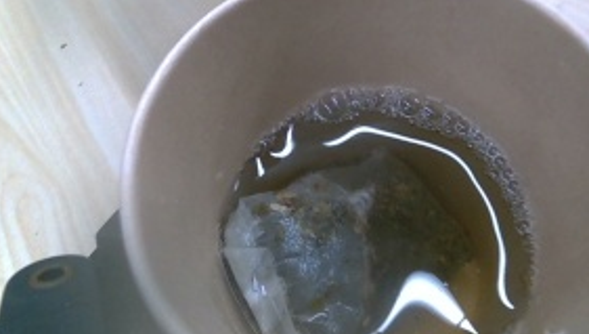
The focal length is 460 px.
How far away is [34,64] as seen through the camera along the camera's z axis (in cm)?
23.1

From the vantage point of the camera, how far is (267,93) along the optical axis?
0.366 feet

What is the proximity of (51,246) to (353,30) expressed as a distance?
0.142m

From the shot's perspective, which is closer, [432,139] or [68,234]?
[432,139]

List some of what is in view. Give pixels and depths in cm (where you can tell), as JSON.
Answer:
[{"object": "soaked tea bag", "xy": [328, 255]}, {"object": "cup", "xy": [390, 87], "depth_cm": 12.1}]

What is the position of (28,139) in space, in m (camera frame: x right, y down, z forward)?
(-0.117, -0.012, 0.206)

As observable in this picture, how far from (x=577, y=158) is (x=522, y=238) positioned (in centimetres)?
2.3

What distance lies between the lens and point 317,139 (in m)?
0.129

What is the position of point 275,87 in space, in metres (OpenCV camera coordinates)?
(-0.004, -0.020, 0.112)

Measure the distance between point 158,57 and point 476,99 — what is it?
16.0 centimetres

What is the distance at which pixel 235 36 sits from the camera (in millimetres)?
92

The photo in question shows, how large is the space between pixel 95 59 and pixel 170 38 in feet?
0.125

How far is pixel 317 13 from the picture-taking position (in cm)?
9.7

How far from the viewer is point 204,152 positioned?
9.6 centimetres

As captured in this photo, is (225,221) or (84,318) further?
(225,221)

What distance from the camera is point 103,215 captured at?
180mm

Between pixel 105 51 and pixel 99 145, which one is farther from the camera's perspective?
pixel 105 51

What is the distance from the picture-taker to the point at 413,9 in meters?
0.095
